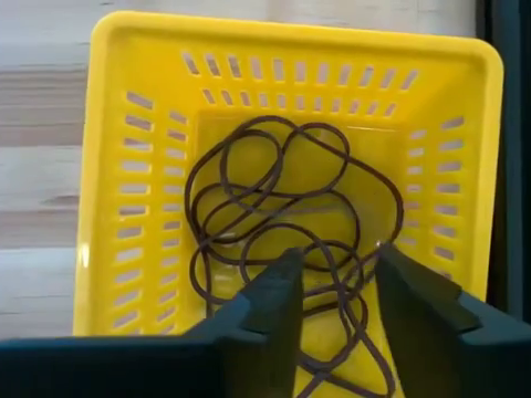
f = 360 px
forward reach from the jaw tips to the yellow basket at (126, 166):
1.5 cm
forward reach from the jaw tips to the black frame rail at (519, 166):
4.0 cm
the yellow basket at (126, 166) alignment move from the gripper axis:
7.0 cm to the left, then 2.5 cm up
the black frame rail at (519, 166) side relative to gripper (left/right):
right
